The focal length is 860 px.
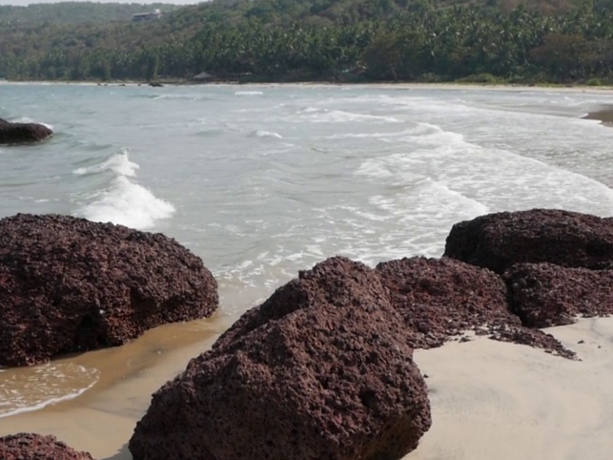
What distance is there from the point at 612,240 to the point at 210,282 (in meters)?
3.68

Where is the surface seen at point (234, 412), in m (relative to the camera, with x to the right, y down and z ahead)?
(-0.34, 0.85, 3.99)

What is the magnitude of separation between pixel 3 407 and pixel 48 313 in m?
1.05

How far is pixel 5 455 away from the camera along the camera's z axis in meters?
3.90

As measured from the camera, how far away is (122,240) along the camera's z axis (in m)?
7.36

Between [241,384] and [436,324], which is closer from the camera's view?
[241,384]

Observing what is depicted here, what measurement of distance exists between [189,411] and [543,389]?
92.1 inches

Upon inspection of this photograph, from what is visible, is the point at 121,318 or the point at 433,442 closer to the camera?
the point at 433,442

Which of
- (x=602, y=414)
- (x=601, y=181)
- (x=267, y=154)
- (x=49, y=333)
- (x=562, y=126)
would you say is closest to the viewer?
(x=602, y=414)

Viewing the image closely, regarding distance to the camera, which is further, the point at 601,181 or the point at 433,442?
the point at 601,181

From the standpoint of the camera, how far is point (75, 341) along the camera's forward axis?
6689mm

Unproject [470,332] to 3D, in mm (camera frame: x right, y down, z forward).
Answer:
(1217, 764, 6458)

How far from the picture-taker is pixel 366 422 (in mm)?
4109

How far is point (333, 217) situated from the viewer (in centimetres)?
1236

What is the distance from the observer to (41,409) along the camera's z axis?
5574mm

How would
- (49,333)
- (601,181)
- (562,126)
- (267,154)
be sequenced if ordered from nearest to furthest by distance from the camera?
(49,333) → (601,181) → (267,154) → (562,126)

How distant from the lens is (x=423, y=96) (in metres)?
61.1

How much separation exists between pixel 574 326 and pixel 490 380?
1372 mm

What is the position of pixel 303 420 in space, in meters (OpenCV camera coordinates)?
(-0.01, 0.88, 3.95)

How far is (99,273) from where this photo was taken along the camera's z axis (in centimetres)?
684

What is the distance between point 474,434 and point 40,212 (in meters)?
9.95

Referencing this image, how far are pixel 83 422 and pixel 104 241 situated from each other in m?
2.18

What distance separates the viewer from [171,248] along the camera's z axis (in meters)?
7.68
